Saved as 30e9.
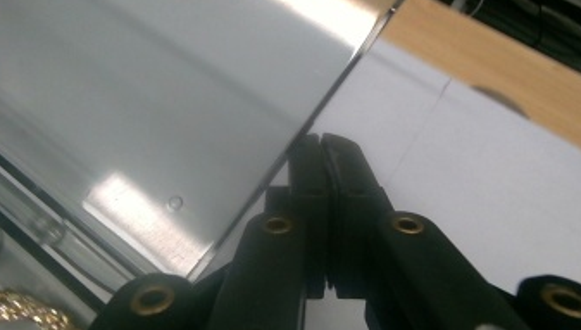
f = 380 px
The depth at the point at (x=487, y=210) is 15.2 cm.
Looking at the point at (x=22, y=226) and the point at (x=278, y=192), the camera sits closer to the point at (x=278, y=192).
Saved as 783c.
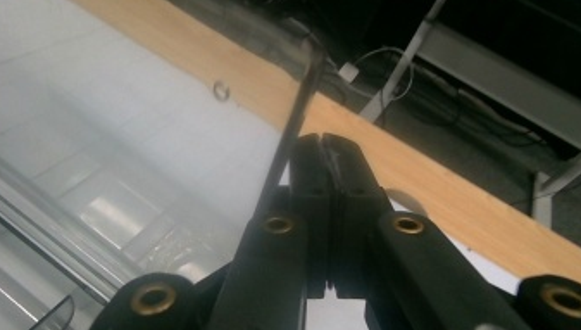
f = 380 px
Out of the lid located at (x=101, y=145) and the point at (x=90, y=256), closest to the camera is the point at (x=90, y=256).
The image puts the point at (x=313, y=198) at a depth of 8.1 cm.
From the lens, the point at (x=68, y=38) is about 29.5 cm away.
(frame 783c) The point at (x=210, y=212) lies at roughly 22.7 cm from the camera.
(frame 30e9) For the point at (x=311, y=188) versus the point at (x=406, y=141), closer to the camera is the point at (x=311, y=188).
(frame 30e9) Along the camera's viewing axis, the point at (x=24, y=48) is 16.1 cm out.
